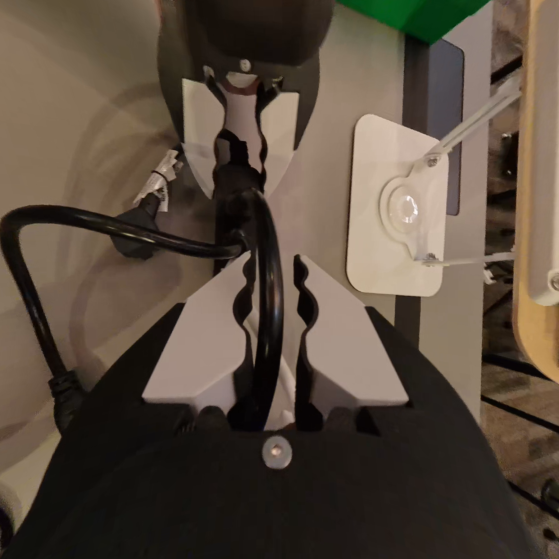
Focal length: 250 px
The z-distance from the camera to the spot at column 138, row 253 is 19.7 centimeters.
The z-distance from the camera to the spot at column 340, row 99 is 31.1 centimeters.
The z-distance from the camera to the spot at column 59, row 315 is 20.8 centimeters.
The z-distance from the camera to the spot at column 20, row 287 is 16.3 centimeters.
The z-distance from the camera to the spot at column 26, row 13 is 19.9 centimeters.
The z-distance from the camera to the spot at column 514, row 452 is 180.0 centimeters.
